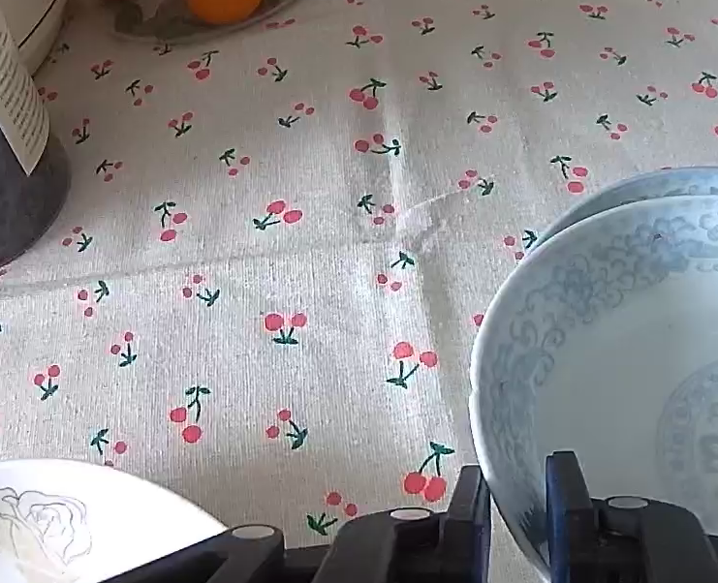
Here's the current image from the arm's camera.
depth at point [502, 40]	30.5 cm
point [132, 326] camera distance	23.6 cm
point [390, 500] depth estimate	19.8 cm
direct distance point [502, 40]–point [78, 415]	23.3 cm
